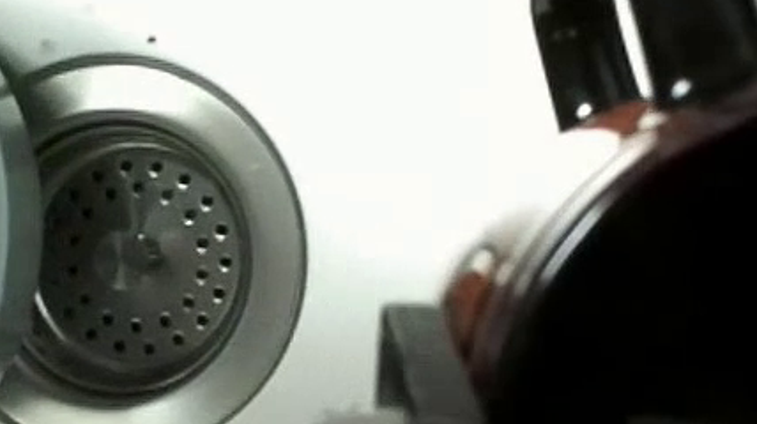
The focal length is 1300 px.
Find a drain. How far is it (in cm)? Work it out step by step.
Position in the image: (145, 251)
Endpoints: (133, 394), (151, 130)
Size in pixels = √((151 - 133)² + (394 - 130)²) = 265 px
Physical size ≈ 8.0 cm
Distance = focal length × physical size / size in pixels = 1300 × 8.0 / 265 = 39.2 cm
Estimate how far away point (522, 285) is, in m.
0.152
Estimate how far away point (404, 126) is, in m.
0.365
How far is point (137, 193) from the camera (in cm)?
38.7
